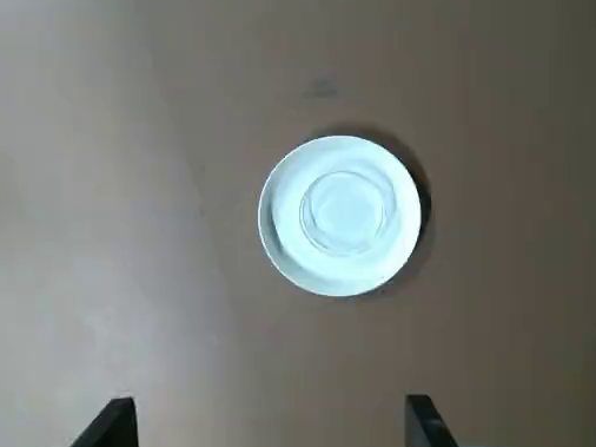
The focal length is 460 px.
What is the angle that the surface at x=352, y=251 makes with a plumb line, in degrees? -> 88
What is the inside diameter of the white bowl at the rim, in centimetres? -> 17.4
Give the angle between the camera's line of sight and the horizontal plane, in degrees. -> 80
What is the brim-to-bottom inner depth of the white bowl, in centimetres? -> 1.3
